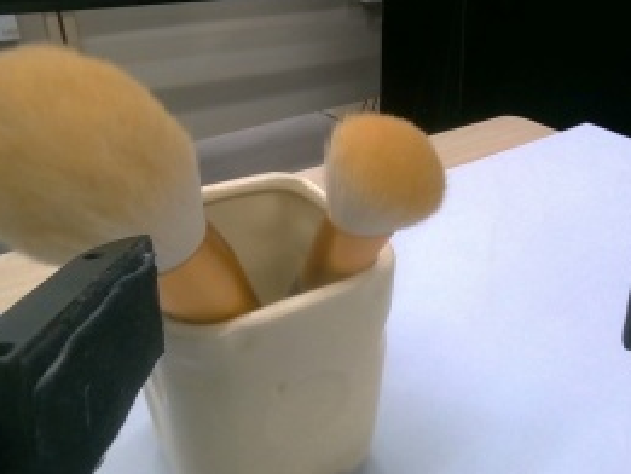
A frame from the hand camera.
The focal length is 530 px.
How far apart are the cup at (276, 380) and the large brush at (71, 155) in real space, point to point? Measured in 3D, the distance from the cup at (276, 380) to the large brush at (71, 155) is 9.6 centimetres.
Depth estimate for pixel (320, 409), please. The distance between the lens and pixel (320, 409) is 18.7 centimetres.
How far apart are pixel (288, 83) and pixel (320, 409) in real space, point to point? The direct distance between pixel (288, 83) and pixel (320, 409) works out to 158.2 centimetres.
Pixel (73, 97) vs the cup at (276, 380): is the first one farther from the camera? no
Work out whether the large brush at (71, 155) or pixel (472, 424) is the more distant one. Seen from the camera, of the large brush at (71, 155) and pixel (472, 424) the further one is pixel (472, 424).
